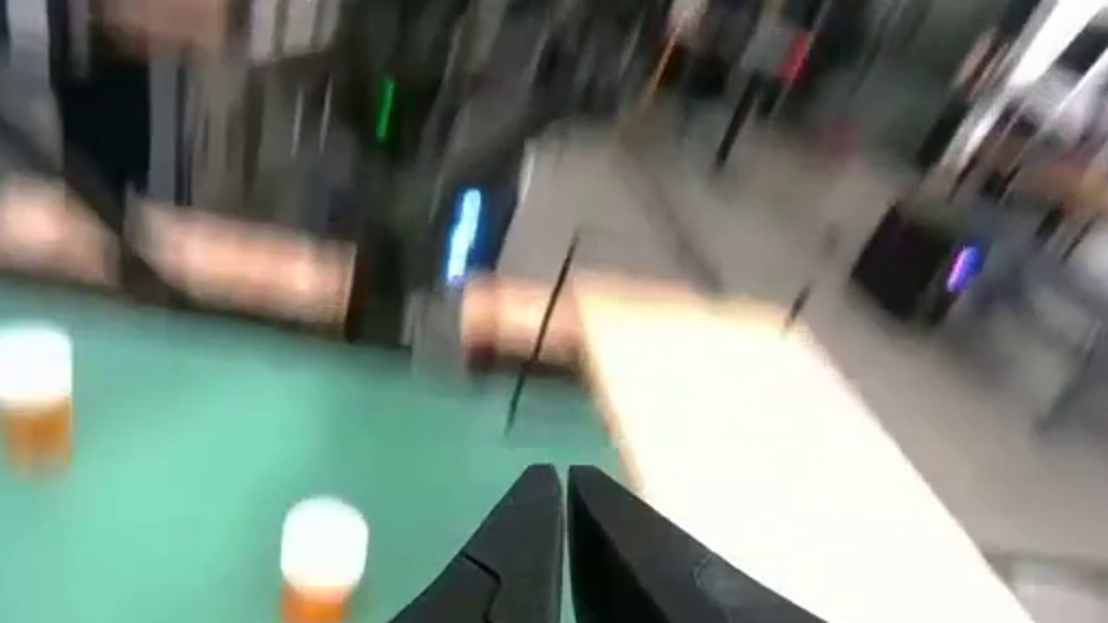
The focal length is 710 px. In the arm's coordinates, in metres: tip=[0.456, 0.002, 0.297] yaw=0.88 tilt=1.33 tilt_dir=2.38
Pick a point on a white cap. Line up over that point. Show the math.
White cap: pixel (325, 535)
Spot straight below the gripper: below the picture
Error right in the picture ≈ -0.050 m
Error up in the picture ≈ 0.188 m
Picture right, in the arm's axes = (cos(yaw), sin(yaw)) = (cos(0.88), sin(0.88)) = (0.637, 0.771)
Picture up, in the arm's axes = (-sin(yaw), cos(yaw)) = (-0.771, 0.637)
Move = error right × picture right + error up × picture up = -0.050 × (0.637, 0.771) + 0.188 × (-0.771, 0.637) = (-0.177, 0.081) m
New position = tip + move = (0.456, 0.002) + (-0.177, 0.081) = (0.279, 0.083) m
Distance to move = √((-0.177)² + 0.081²) = 0.195 m
Lined up to begin with (within 0.02 m)? 0.195 ≥ 0.02, so no
